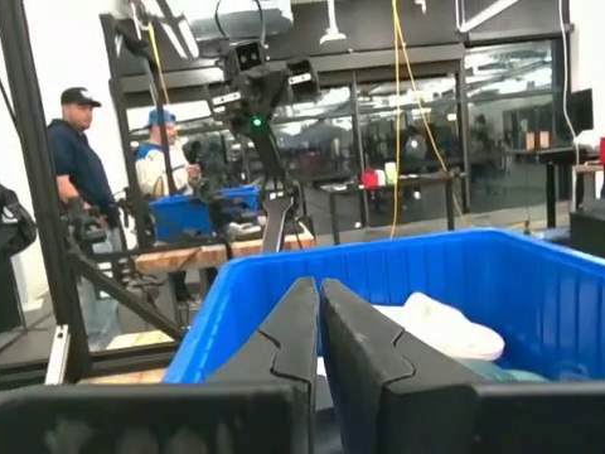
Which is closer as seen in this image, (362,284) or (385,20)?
(362,284)

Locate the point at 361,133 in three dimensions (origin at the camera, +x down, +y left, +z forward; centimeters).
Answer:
(-114.6, -71.1, 503.7)

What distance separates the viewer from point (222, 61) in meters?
0.67

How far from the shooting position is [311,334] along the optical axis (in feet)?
0.24

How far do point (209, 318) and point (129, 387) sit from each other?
0.38 m

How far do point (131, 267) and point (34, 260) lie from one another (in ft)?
9.40

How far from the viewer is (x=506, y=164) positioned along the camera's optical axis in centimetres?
518.4

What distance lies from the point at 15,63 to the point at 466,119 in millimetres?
5197

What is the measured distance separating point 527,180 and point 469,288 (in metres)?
5.27

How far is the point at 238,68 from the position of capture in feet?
2.05

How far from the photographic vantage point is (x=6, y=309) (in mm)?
3357

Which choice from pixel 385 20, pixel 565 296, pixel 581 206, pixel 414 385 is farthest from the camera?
pixel 385 20

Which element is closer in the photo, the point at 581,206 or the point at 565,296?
the point at 565,296

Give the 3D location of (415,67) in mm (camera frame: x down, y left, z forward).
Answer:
(-1928, -1360, 4986)

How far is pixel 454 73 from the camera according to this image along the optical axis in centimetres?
500.6

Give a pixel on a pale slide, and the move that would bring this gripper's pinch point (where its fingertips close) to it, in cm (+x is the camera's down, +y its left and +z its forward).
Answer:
(454, 331), offset (12.3, -19.9, 45.3)

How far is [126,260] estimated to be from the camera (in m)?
1.83

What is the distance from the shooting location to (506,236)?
0.61 m
